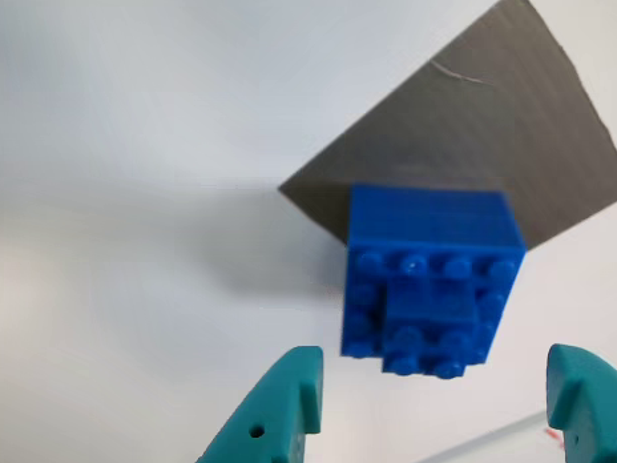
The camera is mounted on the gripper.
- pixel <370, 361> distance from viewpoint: 11.9 centimeters.
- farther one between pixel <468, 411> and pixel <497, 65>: Pixel <468, 411>.
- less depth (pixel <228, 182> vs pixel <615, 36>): Pixel <615, 36>.
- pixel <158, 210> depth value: 9.5 centimeters.
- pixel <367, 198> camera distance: 8.4 centimeters.
